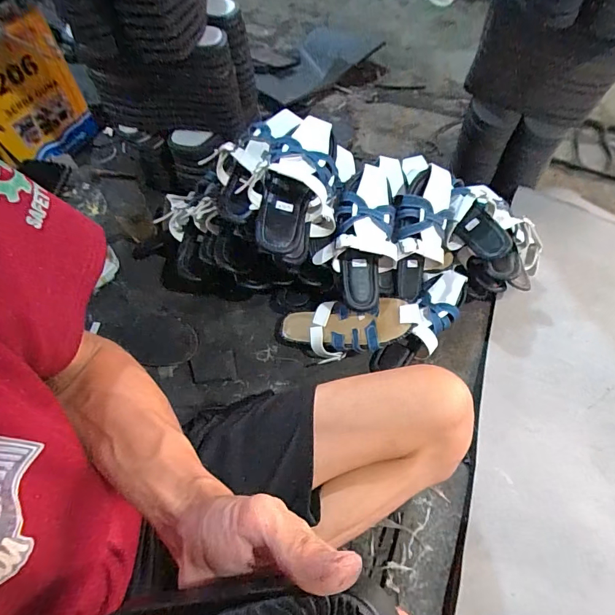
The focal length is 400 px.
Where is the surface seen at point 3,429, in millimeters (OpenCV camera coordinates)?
(-186, 77, 266)

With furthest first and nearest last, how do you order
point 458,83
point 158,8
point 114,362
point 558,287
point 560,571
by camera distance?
point 458,83 > point 558,287 > point 158,8 > point 560,571 > point 114,362

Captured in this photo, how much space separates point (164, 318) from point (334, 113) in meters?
0.710

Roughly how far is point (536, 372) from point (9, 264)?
73.3cm

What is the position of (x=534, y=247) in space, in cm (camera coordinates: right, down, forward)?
(43.3, -11.4, 72.2)

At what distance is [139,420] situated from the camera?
0.333 m

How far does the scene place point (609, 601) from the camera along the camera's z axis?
1.560ft

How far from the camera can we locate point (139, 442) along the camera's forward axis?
32.0 centimetres

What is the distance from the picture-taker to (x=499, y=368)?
68.0 cm

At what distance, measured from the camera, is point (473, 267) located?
0.703m

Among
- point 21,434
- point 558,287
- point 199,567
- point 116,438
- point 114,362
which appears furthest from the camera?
point 558,287

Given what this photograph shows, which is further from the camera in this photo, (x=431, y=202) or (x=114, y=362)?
(x=431, y=202)

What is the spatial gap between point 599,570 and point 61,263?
72.7 centimetres

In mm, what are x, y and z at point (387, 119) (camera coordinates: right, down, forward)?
(211, -478, 1033)

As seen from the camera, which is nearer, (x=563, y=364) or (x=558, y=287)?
(x=563, y=364)

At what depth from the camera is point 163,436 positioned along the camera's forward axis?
319 millimetres

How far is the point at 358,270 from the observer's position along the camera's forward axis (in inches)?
25.63

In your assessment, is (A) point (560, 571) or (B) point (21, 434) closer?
(B) point (21, 434)

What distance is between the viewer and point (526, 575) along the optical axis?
490 mm

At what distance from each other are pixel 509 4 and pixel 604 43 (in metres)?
0.170

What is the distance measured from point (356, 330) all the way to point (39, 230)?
44.1 cm

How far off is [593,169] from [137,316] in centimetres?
107.7

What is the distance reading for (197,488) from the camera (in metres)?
0.271
